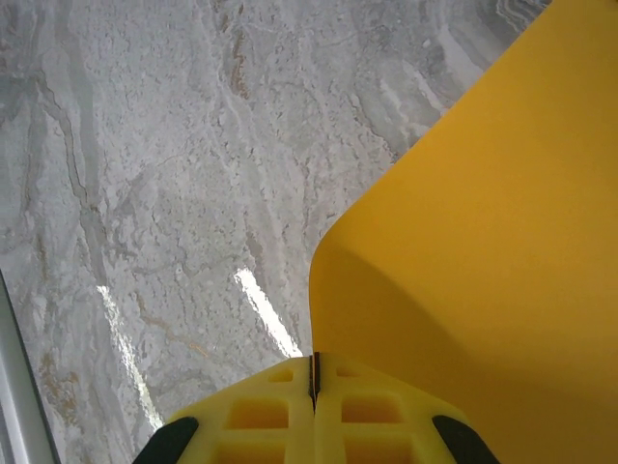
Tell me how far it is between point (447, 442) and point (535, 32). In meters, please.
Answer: 0.114
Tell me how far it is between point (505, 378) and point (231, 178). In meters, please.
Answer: 0.117
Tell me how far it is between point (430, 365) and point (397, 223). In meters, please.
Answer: 0.043
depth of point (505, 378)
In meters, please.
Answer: 0.099
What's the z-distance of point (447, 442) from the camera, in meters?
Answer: 0.055
